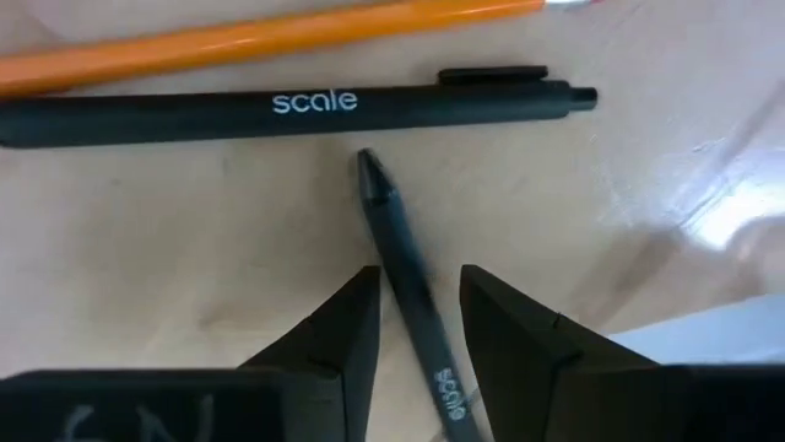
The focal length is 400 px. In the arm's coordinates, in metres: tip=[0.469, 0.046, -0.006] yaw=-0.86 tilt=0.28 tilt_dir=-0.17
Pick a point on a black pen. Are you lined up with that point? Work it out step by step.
Black pen: at (395, 240)
Where the gripper would land: (427, 287)
Offset right in the picture ≈ -0.010 m
Offset up in the picture ≈ 0.013 m
Picture right, in the arm's axes = (cos(yaw), sin(yaw)) = (cos(-0.86), sin(-0.86)) = (0.652, -0.758)
Picture up, in the arm's axes = (-sin(yaw), cos(yaw)) = (0.758, 0.652)
Move = offset right × picture right + offset up × picture up = -0.010 × (0.652, -0.758) + 0.013 × (0.758, 0.652) = (0.003, 0.016) m
Goal = tip + move = (0.469, 0.046) + (0.003, 0.016) = (0.472, 0.062) m
Length of the move = √(0.003² + 0.016²) = 0.016 m
Lined up (within 0.02 m)? 0.016 < 0.02, so yes
